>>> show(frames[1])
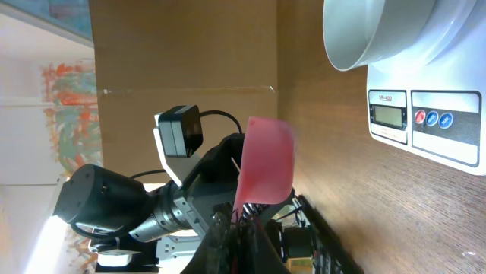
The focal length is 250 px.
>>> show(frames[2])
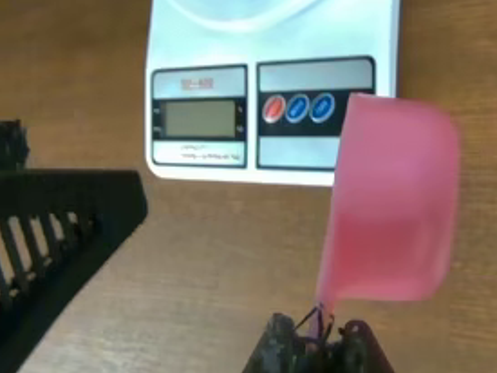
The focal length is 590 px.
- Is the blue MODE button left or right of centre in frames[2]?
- Right
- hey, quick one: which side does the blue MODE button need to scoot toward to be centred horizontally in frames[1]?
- Left
